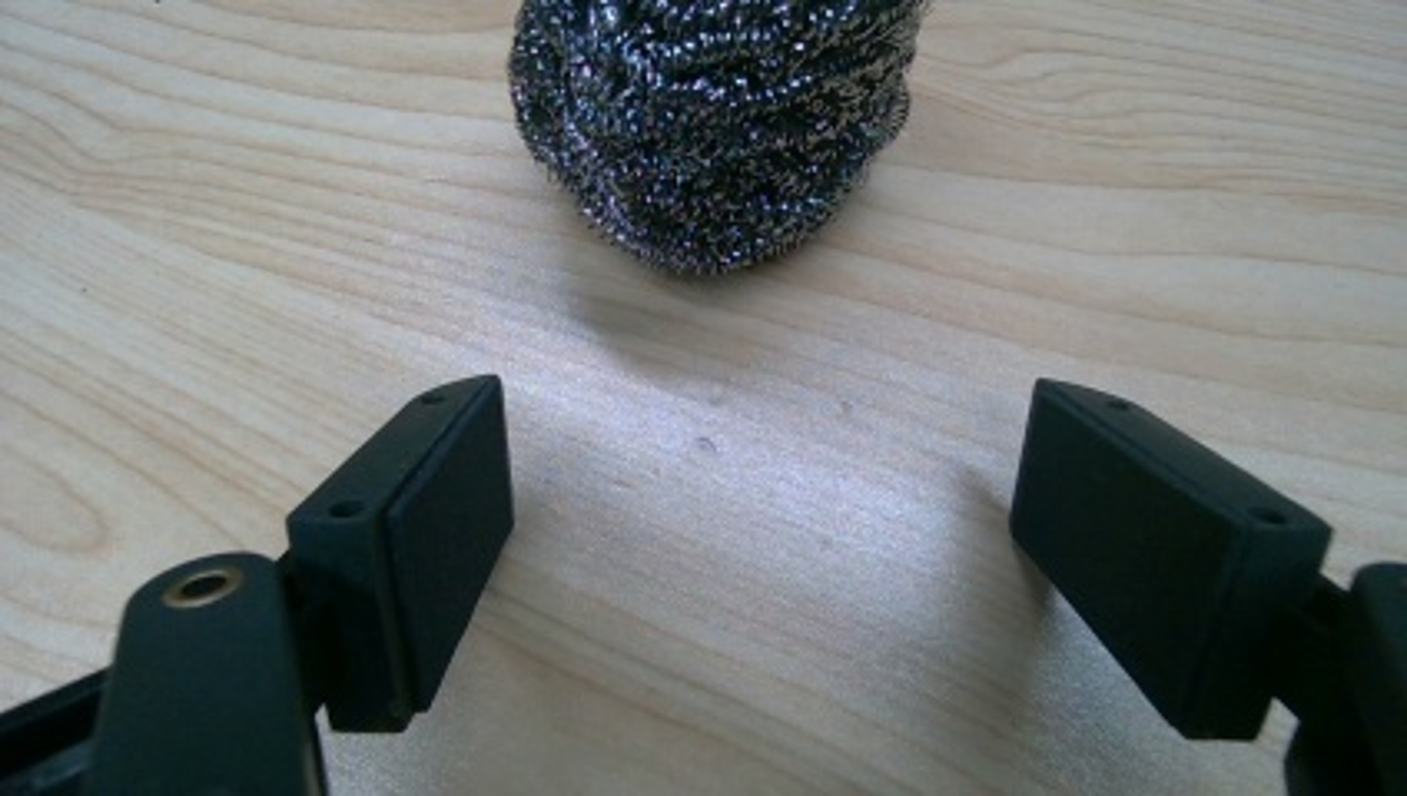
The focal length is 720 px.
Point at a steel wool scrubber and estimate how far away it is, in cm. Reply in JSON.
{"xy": [711, 111], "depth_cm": 9.3}
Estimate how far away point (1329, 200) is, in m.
0.13
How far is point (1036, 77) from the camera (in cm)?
14.9
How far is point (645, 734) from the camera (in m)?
0.09
